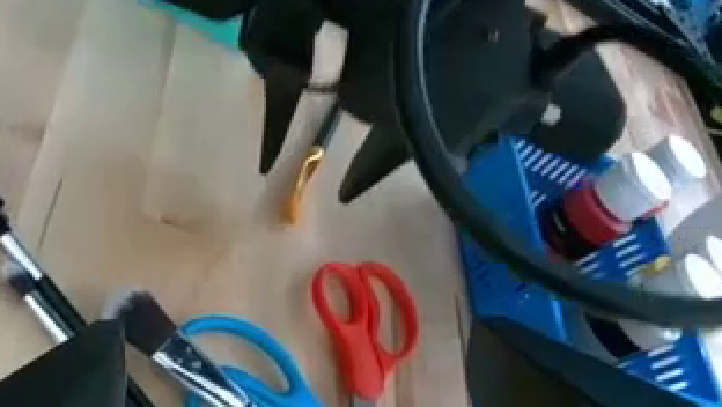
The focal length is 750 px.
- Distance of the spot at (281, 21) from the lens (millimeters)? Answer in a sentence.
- From the viewpoint of this photo, the spot at (281, 21) is 273 mm away.
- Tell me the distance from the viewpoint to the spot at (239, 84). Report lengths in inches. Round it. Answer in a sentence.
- Looking through the camera, the spot at (239, 84) is about 15 in away.
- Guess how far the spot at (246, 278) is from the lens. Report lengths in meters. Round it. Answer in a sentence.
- Relative to the camera, the spot at (246, 278) sits at a depth of 0.32 m.
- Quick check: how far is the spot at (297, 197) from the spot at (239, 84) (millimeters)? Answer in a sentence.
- The direct distance between the spot at (297, 197) and the spot at (239, 84) works out to 73 mm.
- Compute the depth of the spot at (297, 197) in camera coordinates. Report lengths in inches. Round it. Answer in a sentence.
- Along the camera's viewing axis, the spot at (297, 197) is 14 in out.
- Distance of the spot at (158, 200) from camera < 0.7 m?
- yes
